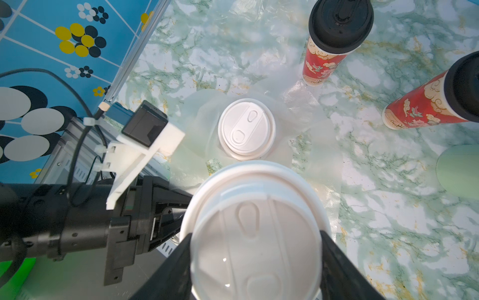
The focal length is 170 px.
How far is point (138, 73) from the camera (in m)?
0.48
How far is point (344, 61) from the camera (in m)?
0.41
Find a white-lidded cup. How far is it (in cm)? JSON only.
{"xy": [255, 219], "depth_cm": 8.2}
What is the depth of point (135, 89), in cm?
47.4
